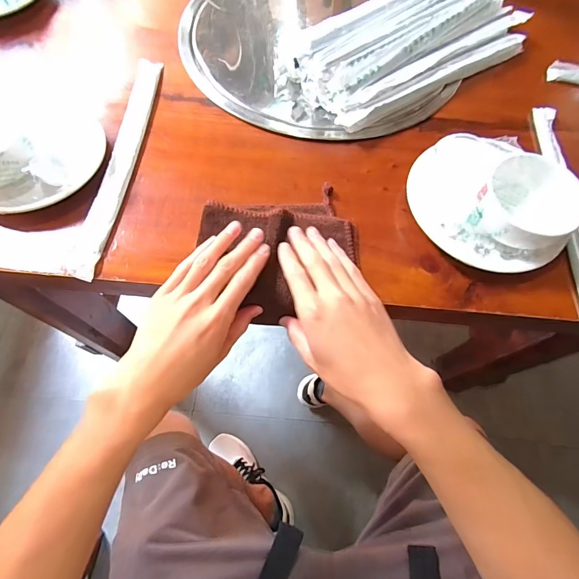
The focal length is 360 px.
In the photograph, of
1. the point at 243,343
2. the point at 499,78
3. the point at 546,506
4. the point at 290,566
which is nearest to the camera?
the point at 546,506

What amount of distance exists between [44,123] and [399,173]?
0.49 metres

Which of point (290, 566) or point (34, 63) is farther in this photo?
point (34, 63)

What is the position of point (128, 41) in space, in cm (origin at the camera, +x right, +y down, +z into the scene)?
(-24.5, -37.8, 54.8)

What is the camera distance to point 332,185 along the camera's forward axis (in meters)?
0.39

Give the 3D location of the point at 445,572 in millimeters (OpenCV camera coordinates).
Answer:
(183, 332, 423)

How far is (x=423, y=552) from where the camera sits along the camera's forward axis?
425 mm

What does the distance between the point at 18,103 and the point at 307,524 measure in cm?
100.9

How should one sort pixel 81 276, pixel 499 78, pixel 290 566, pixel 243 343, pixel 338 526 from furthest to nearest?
pixel 243 343 > pixel 338 526 > pixel 499 78 > pixel 290 566 > pixel 81 276

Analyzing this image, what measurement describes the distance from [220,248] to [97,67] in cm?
42.8

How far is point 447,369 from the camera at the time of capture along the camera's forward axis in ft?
3.06

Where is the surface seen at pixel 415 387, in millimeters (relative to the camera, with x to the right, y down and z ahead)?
(93, 72, 265)

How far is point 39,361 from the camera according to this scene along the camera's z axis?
3.372 feet

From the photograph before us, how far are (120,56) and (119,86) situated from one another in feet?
0.14

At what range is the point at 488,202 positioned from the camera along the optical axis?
0.34 meters

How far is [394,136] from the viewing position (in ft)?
1.42

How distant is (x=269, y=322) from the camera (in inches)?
14.02

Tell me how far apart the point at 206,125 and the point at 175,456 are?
43.7 cm

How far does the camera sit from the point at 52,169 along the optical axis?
0.36m

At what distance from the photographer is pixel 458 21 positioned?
1.491 feet

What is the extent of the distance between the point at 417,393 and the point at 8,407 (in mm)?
1149

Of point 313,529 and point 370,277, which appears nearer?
point 370,277

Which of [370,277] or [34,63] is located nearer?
[370,277]
